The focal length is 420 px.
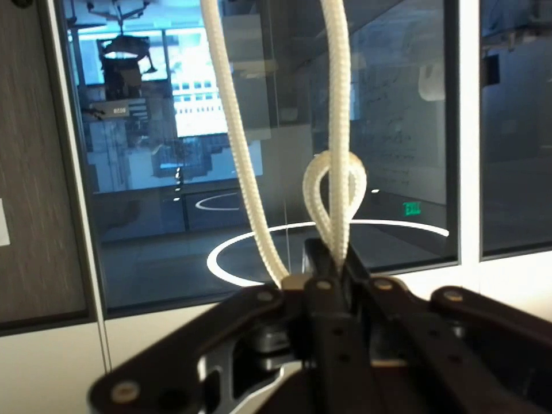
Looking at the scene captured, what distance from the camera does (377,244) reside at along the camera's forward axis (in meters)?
2.673

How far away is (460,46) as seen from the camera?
91.87 inches

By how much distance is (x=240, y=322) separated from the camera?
107mm

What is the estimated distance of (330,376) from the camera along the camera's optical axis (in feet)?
0.270

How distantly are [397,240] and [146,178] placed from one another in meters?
1.584

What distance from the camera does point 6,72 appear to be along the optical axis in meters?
1.755

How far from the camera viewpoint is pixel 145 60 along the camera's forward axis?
2.128 metres

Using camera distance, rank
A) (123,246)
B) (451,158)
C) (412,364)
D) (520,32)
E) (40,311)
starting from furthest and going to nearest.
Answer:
(520,32), (451,158), (123,246), (40,311), (412,364)

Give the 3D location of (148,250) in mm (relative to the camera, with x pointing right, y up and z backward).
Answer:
(-675, -232, -2189)

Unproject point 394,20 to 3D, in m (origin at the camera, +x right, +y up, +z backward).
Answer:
(0.736, 1.163, -2.680)

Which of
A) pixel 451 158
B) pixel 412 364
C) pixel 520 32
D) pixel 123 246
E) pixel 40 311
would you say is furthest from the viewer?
pixel 520 32

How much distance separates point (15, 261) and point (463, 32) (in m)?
2.524

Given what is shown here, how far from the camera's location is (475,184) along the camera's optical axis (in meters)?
2.462

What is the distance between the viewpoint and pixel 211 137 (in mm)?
2302

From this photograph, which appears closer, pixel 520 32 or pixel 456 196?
pixel 456 196

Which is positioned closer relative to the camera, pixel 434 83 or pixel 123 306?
pixel 123 306

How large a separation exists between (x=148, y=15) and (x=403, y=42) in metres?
1.531

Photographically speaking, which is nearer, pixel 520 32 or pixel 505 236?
pixel 505 236

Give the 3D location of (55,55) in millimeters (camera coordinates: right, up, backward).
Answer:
(-958, 659, -1787)

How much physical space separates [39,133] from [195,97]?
0.795 m

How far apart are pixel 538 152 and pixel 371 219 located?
1.109 meters

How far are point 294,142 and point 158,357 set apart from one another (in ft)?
8.817

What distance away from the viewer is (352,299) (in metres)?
0.143
